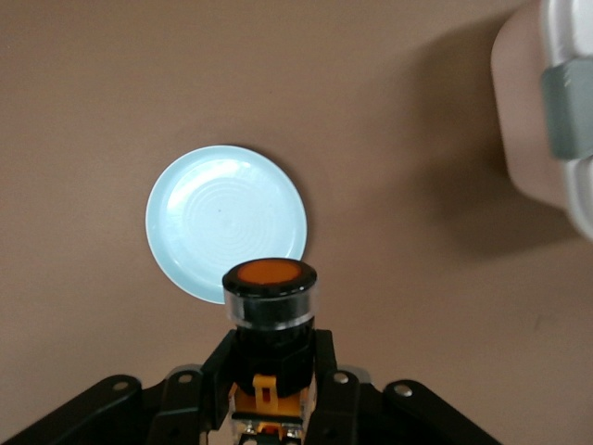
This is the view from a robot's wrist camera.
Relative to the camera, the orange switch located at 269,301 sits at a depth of 119 millimetres.
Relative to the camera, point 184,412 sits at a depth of 93 millimetres.
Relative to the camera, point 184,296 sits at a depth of 449 millimetres.
